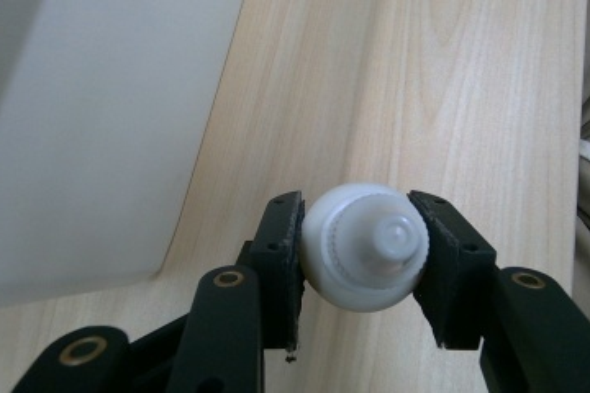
* **depth reading for the wooden table seen at (436, 99):** 16.4 cm
* **the small white round-capped bottle seen at (363, 254) physical width:** 3.0 cm
* **sensor-to-small white round-capped bottle seen at (363, 254) distance:** 7.9 cm
* **the wooden table seen at (436, 99) distance from the small white round-capped bottle seen at (363, 254):** 11.2 cm
